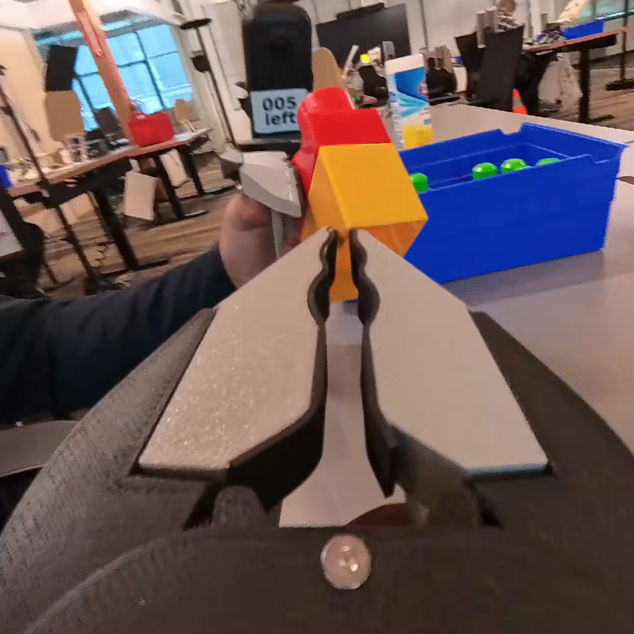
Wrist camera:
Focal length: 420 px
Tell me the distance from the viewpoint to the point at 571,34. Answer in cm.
About 363.7 cm

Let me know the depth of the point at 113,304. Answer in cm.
About 41.4 cm

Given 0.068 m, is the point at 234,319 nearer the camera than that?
No

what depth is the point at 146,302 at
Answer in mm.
About 400 mm

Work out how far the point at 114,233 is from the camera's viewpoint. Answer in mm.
About 2994 mm

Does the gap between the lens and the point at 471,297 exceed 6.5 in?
Yes

